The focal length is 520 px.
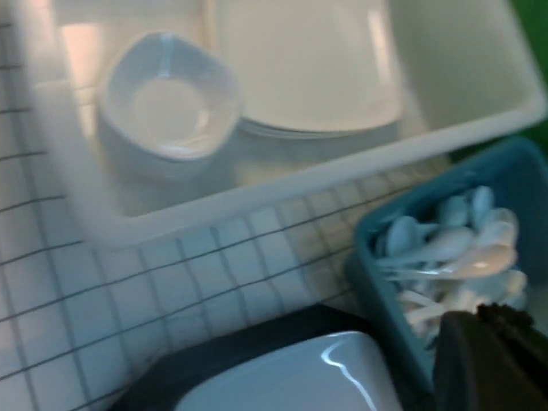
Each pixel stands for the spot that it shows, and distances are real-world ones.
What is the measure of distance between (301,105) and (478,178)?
9.22 inches

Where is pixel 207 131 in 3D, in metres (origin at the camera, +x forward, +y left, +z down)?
(0.500, 0.064, -0.071)

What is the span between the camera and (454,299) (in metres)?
0.55

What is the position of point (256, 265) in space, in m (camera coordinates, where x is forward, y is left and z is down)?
(0.536, 0.019, 0.062)

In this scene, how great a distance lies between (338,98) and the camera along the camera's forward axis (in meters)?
0.60

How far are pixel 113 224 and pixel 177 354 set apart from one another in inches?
6.22

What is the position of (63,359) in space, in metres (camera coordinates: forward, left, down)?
(0.448, 0.180, 0.132)

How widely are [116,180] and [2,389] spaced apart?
0.20m

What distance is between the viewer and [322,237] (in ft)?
1.89

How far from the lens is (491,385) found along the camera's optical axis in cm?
8.1

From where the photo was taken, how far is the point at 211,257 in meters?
0.52

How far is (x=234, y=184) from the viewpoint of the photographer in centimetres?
55.6

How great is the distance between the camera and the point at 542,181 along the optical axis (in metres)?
0.63

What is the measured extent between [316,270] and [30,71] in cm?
33.0

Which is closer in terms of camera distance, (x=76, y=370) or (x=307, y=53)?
(x=76, y=370)

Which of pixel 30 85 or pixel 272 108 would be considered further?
pixel 272 108

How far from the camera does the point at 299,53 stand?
1.985 ft

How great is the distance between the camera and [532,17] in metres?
0.63

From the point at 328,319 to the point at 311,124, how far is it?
212 mm

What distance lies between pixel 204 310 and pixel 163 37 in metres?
0.26

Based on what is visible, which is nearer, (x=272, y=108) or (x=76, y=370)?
(x=76, y=370)
